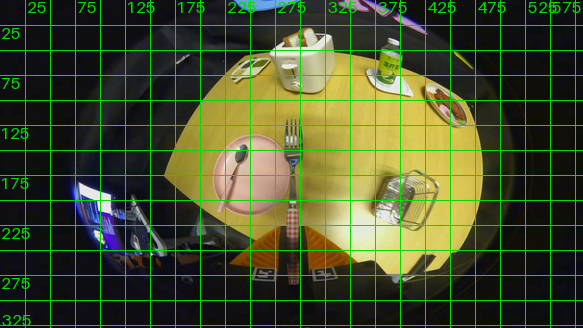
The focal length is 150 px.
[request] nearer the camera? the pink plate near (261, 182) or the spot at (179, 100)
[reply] The pink plate near (261, 182).
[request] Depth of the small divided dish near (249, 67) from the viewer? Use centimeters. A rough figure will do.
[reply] 51 centimeters.
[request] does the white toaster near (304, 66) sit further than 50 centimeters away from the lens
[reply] No.
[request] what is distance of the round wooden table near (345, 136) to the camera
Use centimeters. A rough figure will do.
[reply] 33 centimeters.
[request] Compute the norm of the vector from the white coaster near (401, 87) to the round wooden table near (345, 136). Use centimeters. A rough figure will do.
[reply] 30 centimeters.
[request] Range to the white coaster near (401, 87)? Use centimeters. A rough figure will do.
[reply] 32 centimeters.
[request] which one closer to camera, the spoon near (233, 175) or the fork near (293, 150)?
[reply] The fork.
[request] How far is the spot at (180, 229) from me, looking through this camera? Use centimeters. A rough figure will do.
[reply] 103 centimeters.
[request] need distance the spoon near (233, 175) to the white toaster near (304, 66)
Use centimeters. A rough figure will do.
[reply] 35 centimeters.
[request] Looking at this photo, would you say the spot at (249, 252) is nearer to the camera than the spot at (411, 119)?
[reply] Yes.
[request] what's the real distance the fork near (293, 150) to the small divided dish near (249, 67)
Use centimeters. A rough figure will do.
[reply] 60 centimeters.
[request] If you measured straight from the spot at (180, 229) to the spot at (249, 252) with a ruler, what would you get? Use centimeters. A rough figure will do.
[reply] 155 centimeters.
